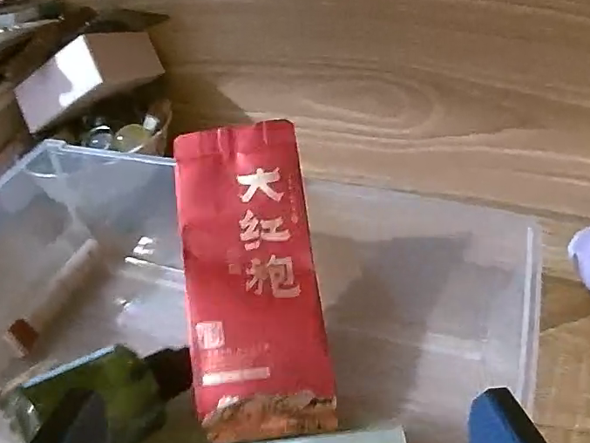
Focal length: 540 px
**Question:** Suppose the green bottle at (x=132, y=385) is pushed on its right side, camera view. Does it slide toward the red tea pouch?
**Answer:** no

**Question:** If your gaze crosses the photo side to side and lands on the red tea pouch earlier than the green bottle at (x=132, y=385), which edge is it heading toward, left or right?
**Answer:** left

